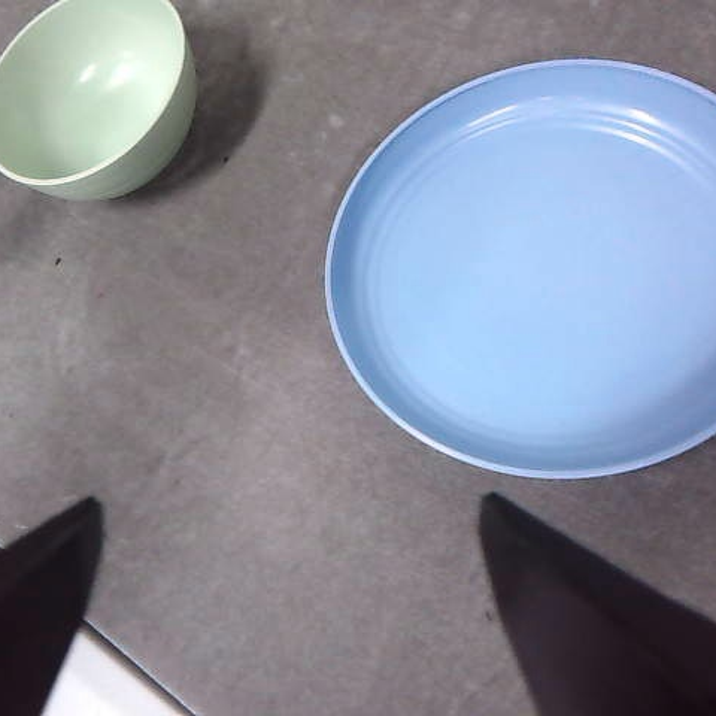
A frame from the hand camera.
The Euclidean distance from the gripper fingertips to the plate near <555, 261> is 23.9cm.
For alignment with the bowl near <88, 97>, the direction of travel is left.
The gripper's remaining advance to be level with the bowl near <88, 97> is 36.7cm.
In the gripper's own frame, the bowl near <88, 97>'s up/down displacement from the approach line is 7.0cm up.
